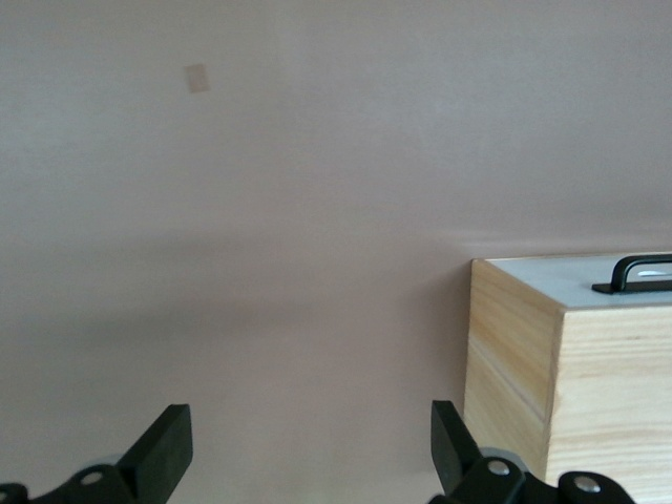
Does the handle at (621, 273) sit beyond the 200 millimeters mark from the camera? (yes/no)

yes

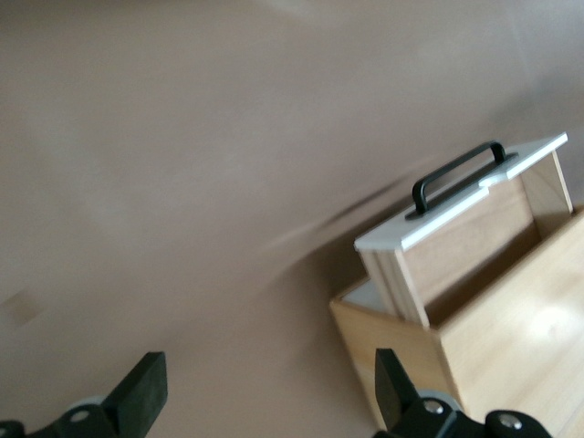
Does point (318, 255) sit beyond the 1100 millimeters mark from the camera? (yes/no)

no

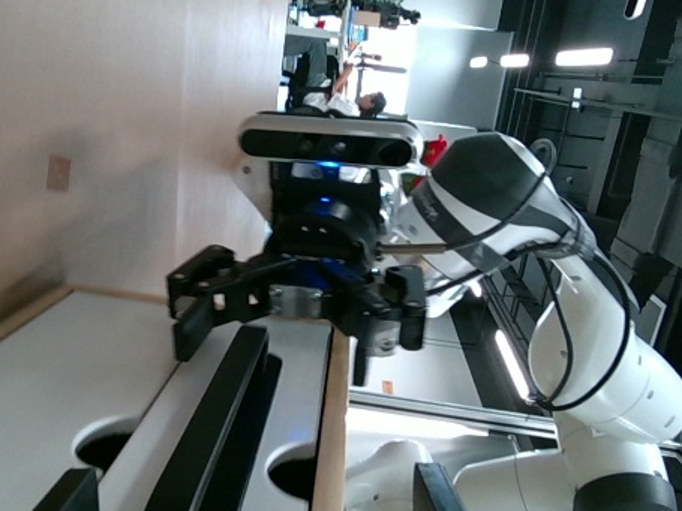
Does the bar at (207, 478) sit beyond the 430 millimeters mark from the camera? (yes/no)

no

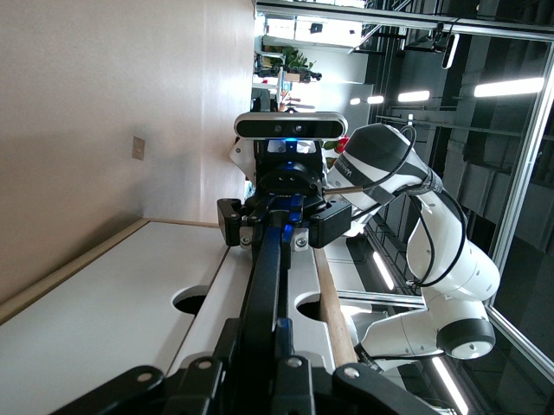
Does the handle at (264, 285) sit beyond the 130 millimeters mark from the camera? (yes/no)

yes

